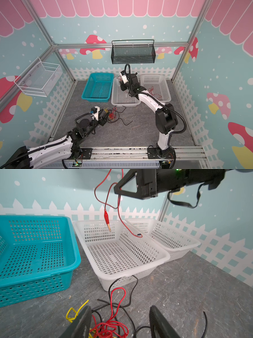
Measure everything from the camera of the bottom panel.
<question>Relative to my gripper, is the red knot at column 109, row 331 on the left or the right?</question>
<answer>Left.</answer>
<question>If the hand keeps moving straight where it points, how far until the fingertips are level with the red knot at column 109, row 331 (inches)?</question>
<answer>~1.8 in.</answer>
